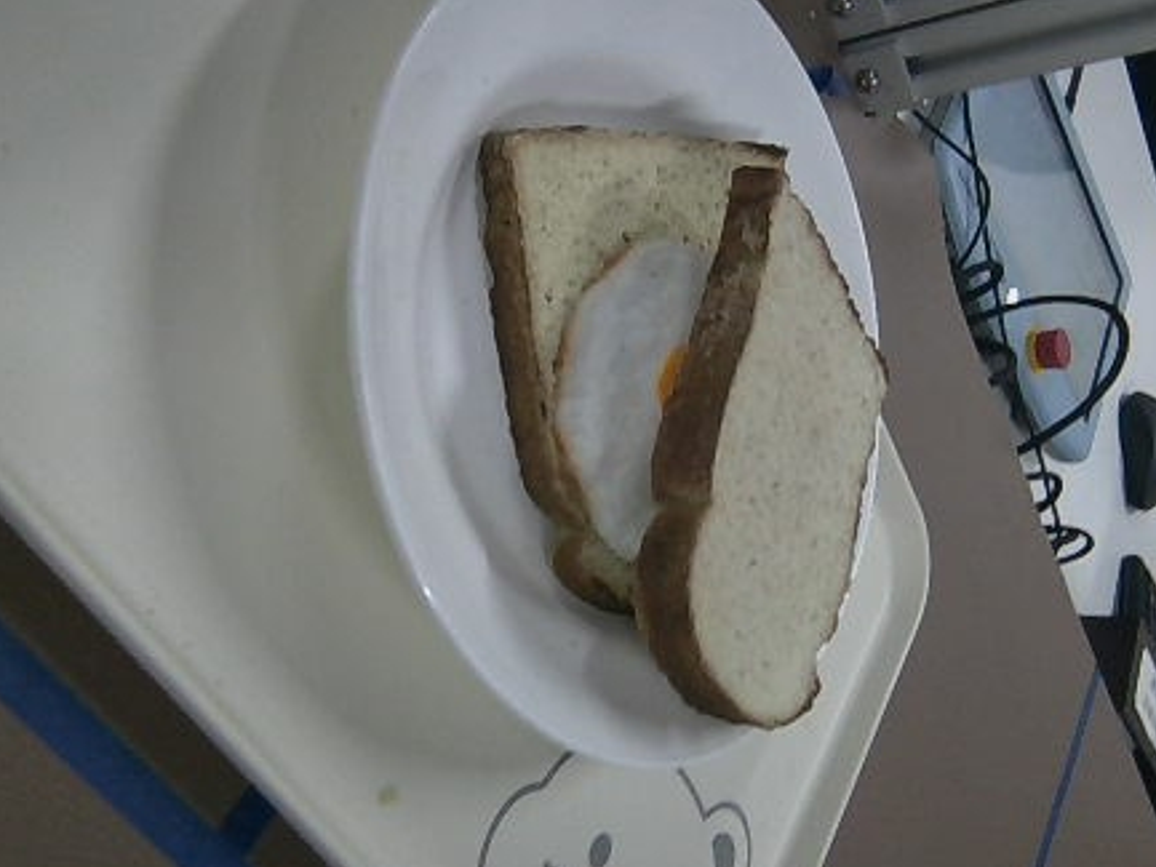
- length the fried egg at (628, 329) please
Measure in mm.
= 64
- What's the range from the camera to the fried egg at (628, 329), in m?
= 0.280
